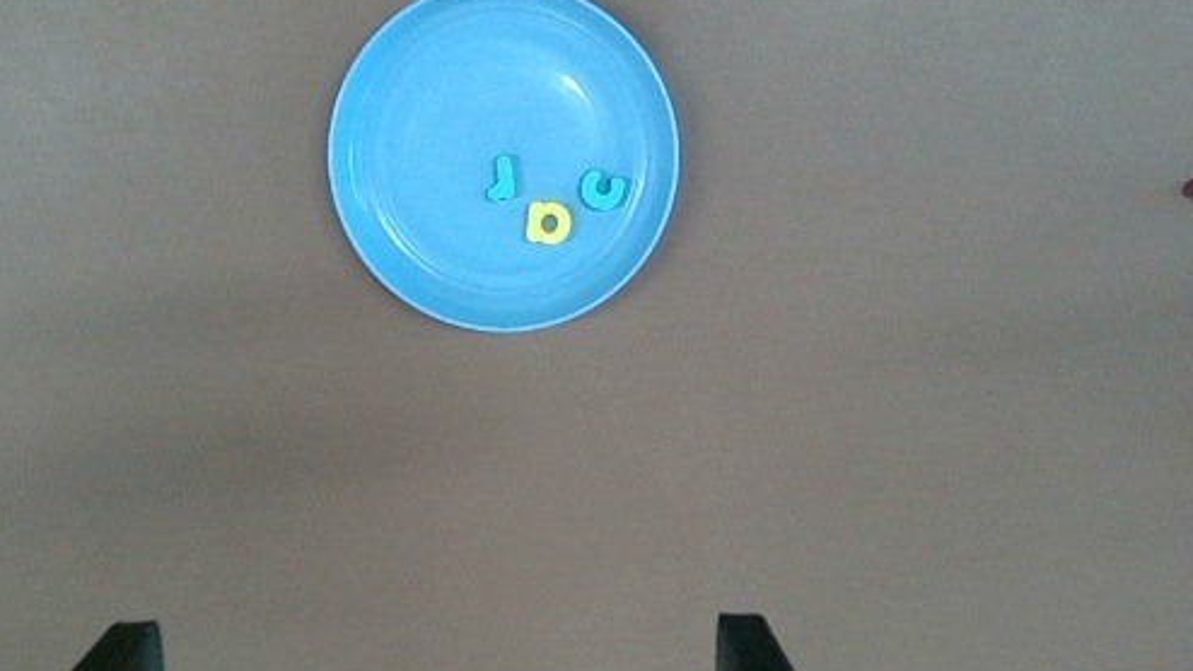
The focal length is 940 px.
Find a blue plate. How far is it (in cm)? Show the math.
Position in the image: (505, 141)
Endpoints: (379, 31), (626, 278)
Size in the image = sqrt((626 - 379)**2 + (278 - 31)**2) = 349 px
Actual size ~ 19.8 cm
Distance = focal length * actual size / size in the image = 940 * 19.8 / 349 = 53.3 cm
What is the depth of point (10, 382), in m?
0.59
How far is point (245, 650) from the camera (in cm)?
61.6
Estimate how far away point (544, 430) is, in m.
0.58
